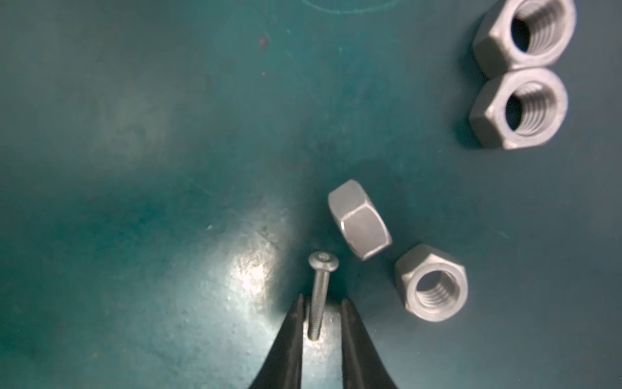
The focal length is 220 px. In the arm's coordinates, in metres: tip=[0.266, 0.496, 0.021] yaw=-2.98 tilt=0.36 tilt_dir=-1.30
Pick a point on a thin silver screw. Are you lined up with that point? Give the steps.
Thin silver screw: at (320, 289)
Spot straight below the gripper: (315, 313)
Offset right in the image ≈ 0.002 m
Offset up in the image ≈ 0.013 m
Image right, in the arm's axes = (cos(yaw), sin(yaw)) = (cos(-2.98), sin(-2.98)) = (-0.987, -0.161)
Image up, in the arm's axes = (-sin(yaw), cos(yaw)) = (0.161, -0.987)
Move = offset right × image right + offset up × image up = 0.002 × (-0.987, -0.161) + 0.013 × (0.161, -0.987) = (0.000, -0.013) m
Goal = tip + move = (0.266, 0.496) + (0.000, -0.013) = (0.266, 0.483) m
Length of the move = √(0.000² + (-0.013)²) = 0.013 m
Lined up (within 0.02 m)? 0.013 < 0.02, so yes
